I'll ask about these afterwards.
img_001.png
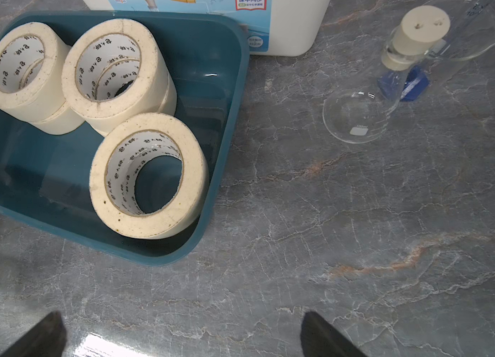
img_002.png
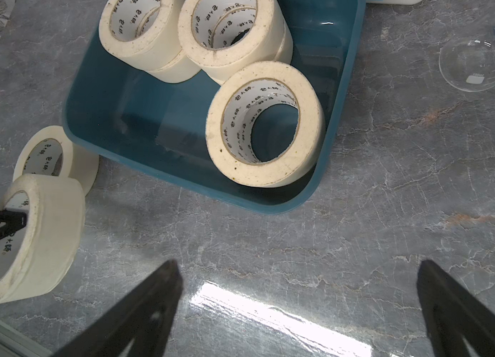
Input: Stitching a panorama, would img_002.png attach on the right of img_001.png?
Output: No
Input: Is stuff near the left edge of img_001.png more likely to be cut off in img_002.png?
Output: No
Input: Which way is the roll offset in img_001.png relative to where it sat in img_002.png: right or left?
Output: Left
